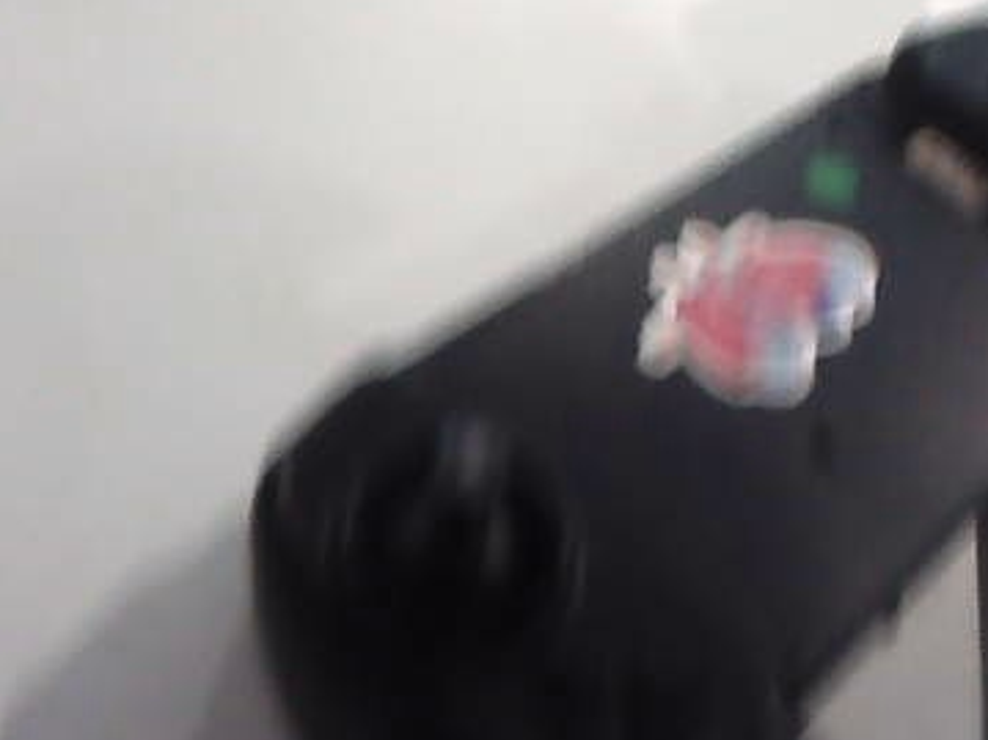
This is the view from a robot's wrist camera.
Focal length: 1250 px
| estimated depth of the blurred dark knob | 0.164 metres |
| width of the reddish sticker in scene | 0.040 metres |
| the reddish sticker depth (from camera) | 0.219 metres |
